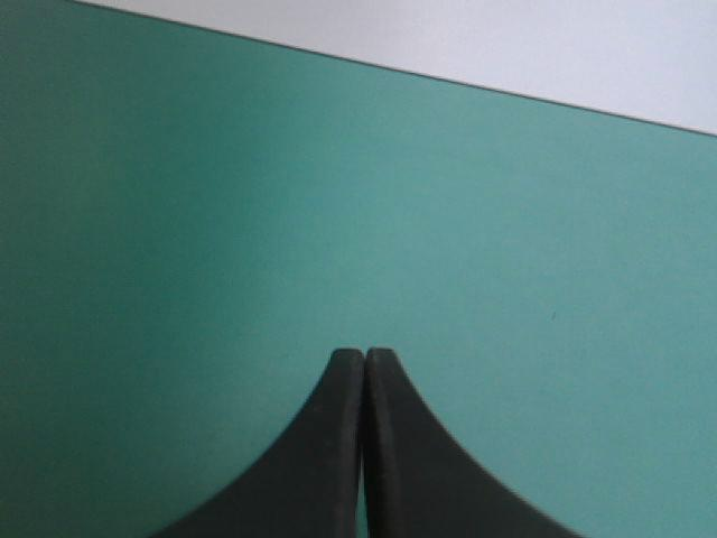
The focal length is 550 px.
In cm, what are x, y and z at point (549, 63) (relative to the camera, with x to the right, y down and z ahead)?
(12.8, -11.9, 37.0)

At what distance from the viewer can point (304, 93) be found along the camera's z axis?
0.36 metres

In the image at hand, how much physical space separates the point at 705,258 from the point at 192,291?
0.29 meters

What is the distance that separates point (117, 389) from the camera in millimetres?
290

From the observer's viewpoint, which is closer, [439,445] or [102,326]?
[439,445]

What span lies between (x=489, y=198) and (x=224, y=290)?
0.535 ft

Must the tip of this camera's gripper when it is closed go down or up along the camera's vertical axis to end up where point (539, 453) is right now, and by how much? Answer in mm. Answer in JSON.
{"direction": "down", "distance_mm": 73}

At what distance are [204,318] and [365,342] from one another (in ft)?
0.29

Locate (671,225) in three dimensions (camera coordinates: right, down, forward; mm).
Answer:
(182, -10, 324)

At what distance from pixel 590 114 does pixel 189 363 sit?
284 mm

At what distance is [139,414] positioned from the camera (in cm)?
28.6

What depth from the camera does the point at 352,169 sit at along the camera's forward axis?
0.34 m

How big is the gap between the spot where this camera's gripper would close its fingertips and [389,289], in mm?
188

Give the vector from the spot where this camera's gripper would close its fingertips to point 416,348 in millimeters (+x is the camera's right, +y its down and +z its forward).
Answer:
(30, 24, 176)

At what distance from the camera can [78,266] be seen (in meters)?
0.31

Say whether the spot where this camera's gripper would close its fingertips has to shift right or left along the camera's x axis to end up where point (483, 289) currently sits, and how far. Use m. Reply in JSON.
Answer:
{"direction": "right", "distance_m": 0.069}

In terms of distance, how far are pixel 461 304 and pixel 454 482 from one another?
0.785 ft

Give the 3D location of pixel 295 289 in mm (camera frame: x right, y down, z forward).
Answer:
(-35, 26, 311)

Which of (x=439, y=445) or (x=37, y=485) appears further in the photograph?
(x=37, y=485)

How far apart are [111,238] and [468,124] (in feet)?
0.74

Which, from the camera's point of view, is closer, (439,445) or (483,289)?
(439,445)

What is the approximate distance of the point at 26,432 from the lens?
28.3 cm

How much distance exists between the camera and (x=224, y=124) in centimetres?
35.2

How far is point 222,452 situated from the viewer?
0.918 feet

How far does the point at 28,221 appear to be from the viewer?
0.32 meters
